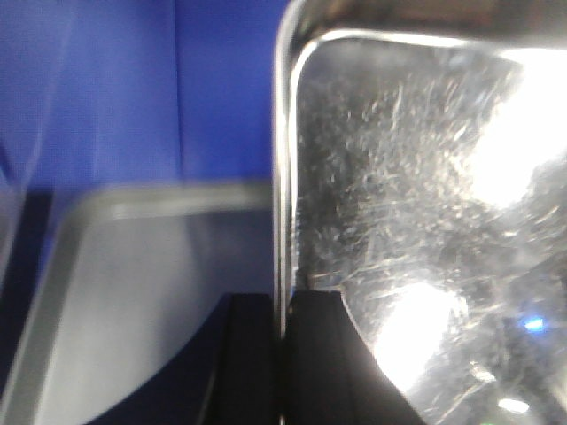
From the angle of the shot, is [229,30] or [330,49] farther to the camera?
[229,30]

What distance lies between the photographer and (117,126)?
26.9cm

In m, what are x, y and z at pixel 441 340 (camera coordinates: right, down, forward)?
(0.062, 0.054, 0.161)

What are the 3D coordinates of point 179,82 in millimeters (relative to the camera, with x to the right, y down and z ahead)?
(-54, -63, 252)

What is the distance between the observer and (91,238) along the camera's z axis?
29.3 centimetres

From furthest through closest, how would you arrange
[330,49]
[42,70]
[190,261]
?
1. [190,261]
2. [42,70]
3. [330,49]

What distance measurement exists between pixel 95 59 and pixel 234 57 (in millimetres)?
73

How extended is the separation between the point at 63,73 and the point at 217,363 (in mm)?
207

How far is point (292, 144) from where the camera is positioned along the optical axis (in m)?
0.15

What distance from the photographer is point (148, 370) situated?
246mm

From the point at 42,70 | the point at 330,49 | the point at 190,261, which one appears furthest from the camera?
the point at 190,261

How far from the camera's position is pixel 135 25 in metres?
0.22

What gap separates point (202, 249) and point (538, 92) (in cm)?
21.1

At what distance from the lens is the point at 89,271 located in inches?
10.98

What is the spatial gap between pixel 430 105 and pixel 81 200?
0.780ft

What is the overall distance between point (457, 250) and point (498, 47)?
0.256ft

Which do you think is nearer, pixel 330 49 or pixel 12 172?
pixel 330 49

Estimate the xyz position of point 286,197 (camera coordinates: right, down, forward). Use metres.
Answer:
(0.004, 0.001, 0.129)

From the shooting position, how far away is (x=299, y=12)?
15.2cm

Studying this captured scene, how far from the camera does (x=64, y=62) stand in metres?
0.23

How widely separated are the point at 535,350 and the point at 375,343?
0.225 feet

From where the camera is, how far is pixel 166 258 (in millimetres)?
288

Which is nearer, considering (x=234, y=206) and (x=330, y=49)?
(x=330, y=49)
